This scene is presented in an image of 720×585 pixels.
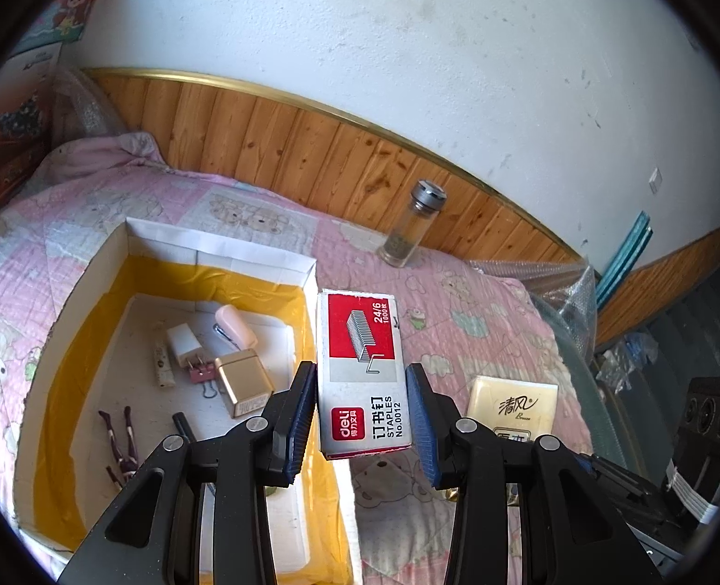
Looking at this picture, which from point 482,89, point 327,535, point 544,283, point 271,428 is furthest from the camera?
point 544,283

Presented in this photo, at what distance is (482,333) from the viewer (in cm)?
56.9

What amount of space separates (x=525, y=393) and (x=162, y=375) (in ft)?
1.030

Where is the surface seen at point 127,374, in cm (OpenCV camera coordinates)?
(-24.7, 8.6, 22.2)

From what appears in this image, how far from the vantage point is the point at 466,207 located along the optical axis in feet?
2.207

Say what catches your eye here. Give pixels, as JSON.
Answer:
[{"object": "open container", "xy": [65, 331]}]

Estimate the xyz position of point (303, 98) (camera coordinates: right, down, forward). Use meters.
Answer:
(-0.112, -0.387, 0.471)

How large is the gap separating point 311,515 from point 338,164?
0.607 m

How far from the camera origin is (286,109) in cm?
48.0

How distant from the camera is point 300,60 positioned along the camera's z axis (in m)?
0.415

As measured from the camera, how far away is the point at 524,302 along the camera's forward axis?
0.793 metres

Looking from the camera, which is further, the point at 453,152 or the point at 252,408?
the point at 453,152

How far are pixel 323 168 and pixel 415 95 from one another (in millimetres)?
255

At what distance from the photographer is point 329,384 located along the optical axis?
105mm

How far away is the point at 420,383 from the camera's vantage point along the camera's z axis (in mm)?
102

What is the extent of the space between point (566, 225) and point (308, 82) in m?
0.837

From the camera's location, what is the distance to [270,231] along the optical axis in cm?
50.6

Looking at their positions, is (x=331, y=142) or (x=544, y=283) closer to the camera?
(x=331, y=142)
